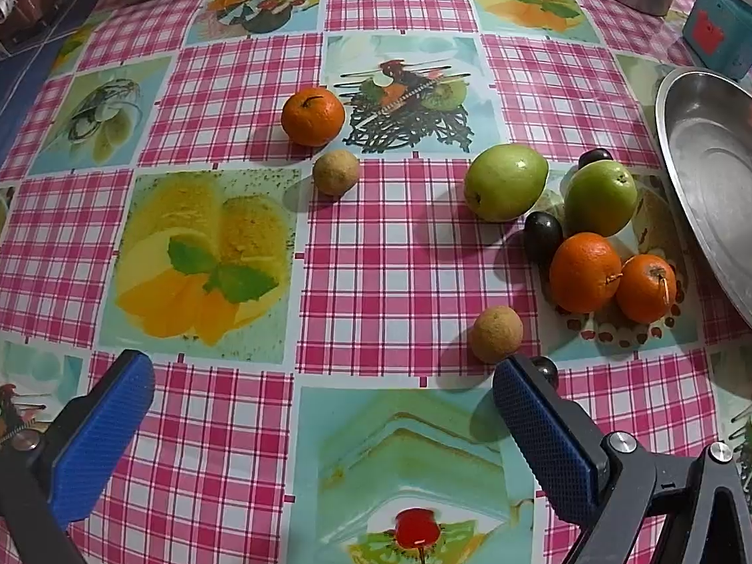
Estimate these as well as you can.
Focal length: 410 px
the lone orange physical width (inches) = 1.5
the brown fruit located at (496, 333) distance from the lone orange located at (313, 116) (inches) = 5.9
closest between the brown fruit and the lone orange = brown fruit
